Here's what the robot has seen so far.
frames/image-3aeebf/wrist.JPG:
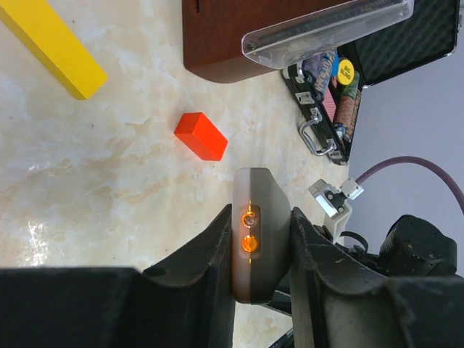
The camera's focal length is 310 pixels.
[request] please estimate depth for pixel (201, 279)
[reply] 6.6 centimeters.
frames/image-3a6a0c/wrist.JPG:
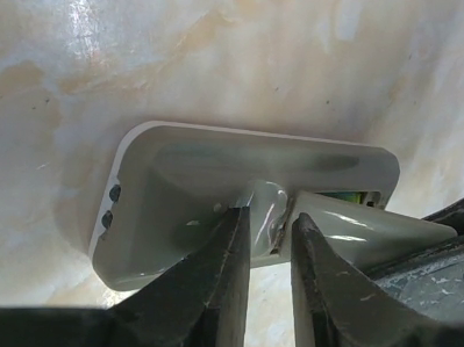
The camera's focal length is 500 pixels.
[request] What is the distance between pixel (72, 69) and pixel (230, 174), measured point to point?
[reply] 5.3 centimeters.
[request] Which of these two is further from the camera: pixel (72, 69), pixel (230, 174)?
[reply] Pixel (230, 174).
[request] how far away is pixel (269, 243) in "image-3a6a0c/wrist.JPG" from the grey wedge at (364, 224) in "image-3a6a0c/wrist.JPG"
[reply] 3.2 centimeters.
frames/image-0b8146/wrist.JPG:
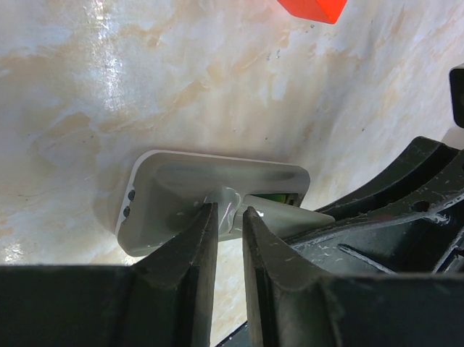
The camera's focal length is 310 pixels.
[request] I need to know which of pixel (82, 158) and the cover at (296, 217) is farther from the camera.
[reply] The cover at (296, 217).
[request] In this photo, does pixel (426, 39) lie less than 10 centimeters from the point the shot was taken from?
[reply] Nope.
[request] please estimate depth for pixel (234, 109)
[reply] 16.0 centimeters.
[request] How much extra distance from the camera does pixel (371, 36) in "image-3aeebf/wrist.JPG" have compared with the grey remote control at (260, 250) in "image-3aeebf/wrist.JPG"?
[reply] 52.5 centimeters.
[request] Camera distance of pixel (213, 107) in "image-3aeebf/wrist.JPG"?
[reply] 35.5 centimeters.
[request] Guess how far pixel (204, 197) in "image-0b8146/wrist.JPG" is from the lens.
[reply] 14.7 centimeters.
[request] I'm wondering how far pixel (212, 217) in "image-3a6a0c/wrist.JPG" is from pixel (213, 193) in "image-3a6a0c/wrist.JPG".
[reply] 0.7 centimeters.
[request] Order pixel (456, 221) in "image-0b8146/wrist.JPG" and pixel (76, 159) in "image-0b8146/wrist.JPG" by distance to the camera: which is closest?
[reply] Pixel (76, 159) in "image-0b8146/wrist.JPG".
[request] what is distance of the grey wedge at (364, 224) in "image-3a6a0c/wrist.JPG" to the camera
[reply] 16.4 centimeters.
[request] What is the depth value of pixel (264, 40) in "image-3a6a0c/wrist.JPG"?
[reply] 15.1 centimeters.
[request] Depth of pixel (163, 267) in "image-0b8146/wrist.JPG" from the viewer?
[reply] 7.7 centimeters.
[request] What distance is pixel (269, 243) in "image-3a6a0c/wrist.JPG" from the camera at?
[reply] 16.6 centimeters.
